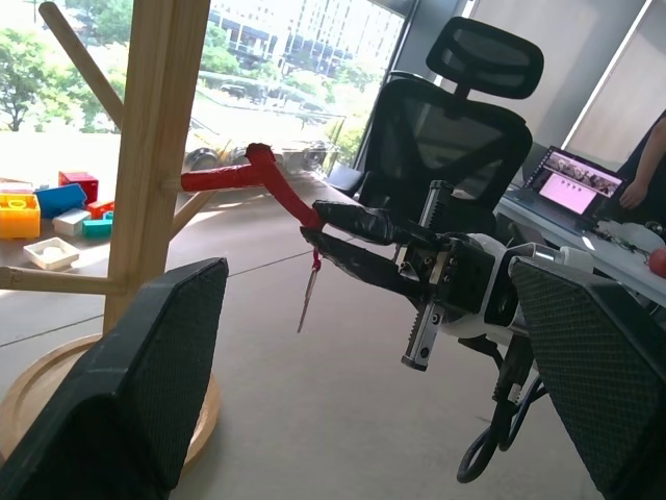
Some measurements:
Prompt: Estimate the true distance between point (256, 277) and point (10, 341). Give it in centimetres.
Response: Roughly 23 cm

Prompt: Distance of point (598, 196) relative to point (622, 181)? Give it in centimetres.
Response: Roughly 9 cm

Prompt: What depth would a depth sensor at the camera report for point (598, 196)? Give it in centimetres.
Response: Roughly 157 cm

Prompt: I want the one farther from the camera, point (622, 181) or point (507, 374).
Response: Point (622, 181)

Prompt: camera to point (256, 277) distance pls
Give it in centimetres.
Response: Roughly 46 cm

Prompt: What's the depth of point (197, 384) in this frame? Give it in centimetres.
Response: Roughly 8 cm

